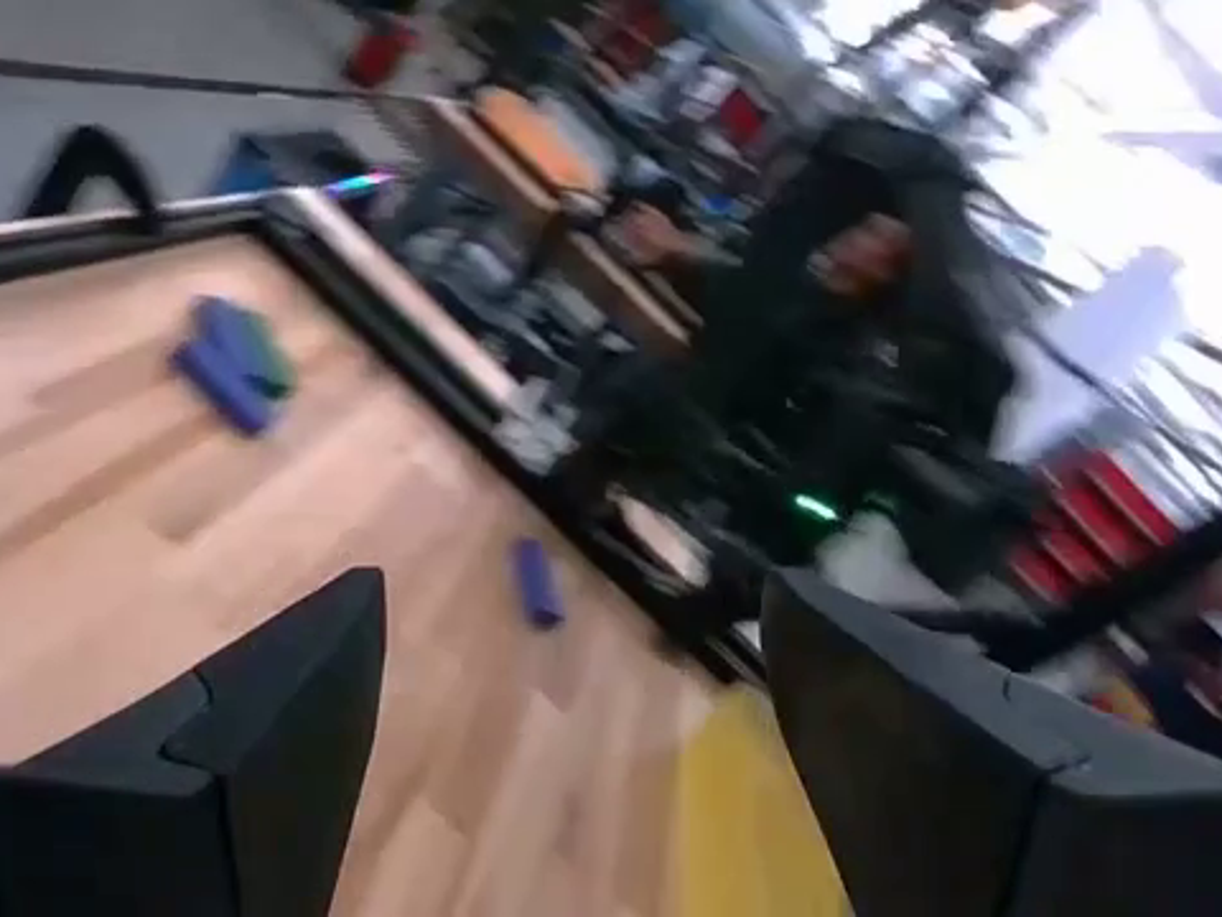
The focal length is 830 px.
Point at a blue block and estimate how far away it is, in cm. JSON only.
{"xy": [204, 365], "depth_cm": 52.5}
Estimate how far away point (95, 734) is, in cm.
6.3
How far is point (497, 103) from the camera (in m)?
1.839
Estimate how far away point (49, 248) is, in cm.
49.6
